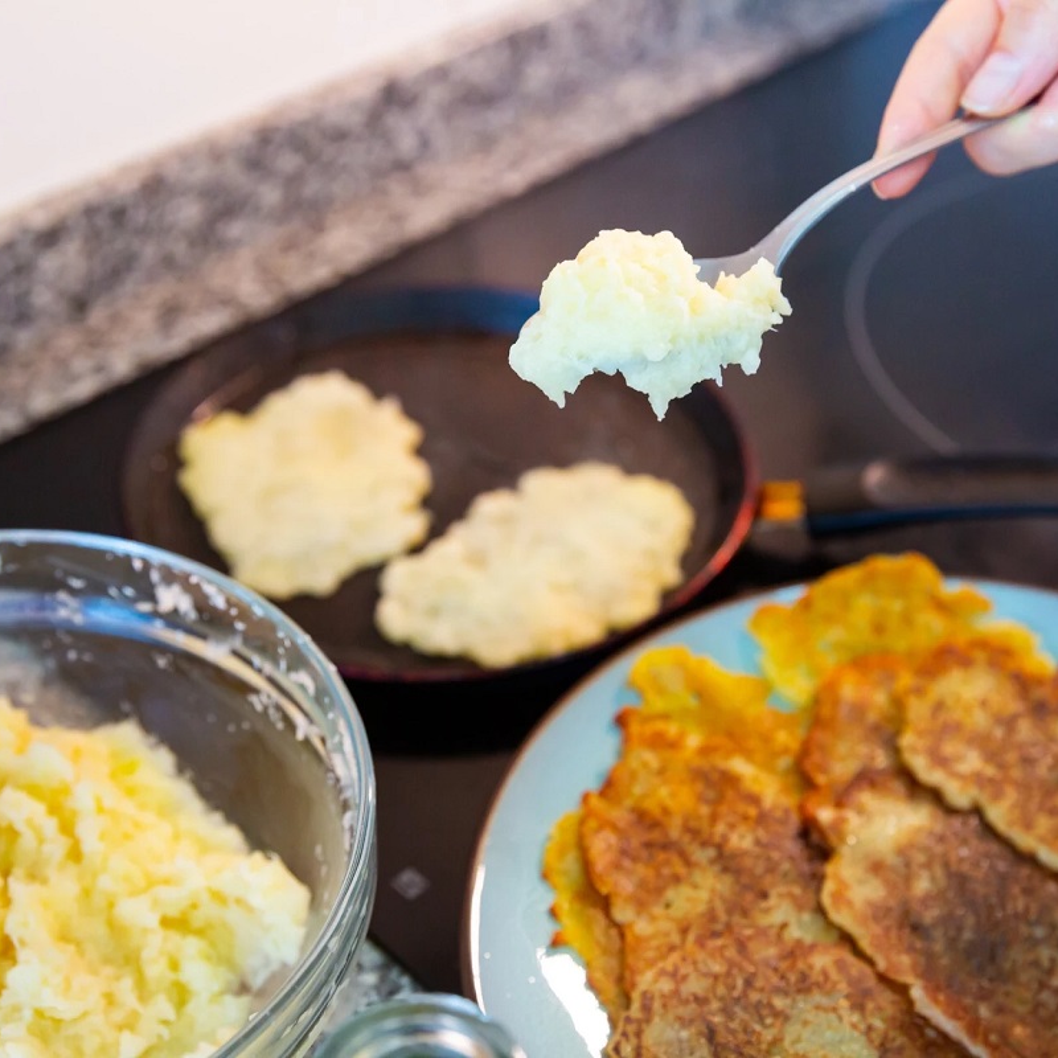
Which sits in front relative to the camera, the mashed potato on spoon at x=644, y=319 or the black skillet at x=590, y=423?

Closer: the mashed potato on spoon

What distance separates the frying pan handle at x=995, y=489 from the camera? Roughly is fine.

Roughly 58 centimeters.

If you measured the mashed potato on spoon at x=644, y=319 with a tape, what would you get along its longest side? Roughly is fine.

It comes to about 6 centimeters.

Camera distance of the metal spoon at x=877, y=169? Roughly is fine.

The camera is 46 centimeters from the metal spoon at x=877, y=169.

